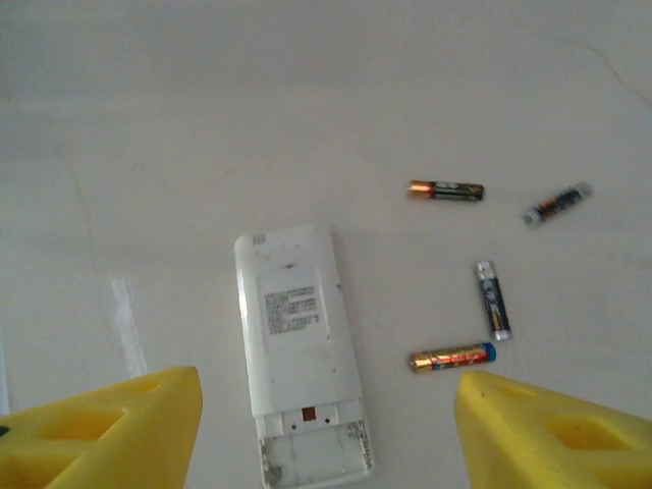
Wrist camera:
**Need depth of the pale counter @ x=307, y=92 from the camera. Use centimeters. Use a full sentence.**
Relative to the camera, the pale counter @ x=307, y=92 sits at a depth of 26.2 cm.

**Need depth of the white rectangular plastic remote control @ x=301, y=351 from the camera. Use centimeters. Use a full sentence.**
Relative to the camera, the white rectangular plastic remote control @ x=301, y=351 sits at a depth of 19.1 cm.

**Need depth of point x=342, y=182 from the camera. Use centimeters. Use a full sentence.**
Relative to the camera, point x=342, y=182 sits at a depth of 24.0 cm.

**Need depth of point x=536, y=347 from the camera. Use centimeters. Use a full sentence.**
Relative to the camera, point x=536, y=347 sits at a depth of 20.9 cm.

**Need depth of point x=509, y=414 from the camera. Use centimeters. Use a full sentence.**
Relative to the camera, point x=509, y=414 sits at a depth of 7.0 cm.

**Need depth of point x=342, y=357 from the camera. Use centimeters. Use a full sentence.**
Relative to the camera, point x=342, y=357 sits at a depth of 19.0 cm.

